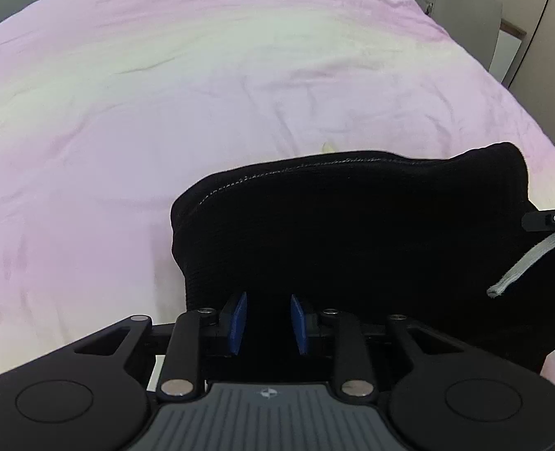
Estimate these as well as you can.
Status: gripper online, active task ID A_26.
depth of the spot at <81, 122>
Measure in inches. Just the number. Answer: 10.8
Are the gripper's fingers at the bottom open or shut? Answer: The gripper's fingers are open, with a gap between them.
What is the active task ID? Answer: A_26
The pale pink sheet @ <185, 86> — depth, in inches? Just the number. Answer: 12.4
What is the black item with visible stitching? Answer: A piece of black fabric, likely clothing
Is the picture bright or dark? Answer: The picture is brightly lit, with a pale background.
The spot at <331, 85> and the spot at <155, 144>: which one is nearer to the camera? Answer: spot at <155, 144>
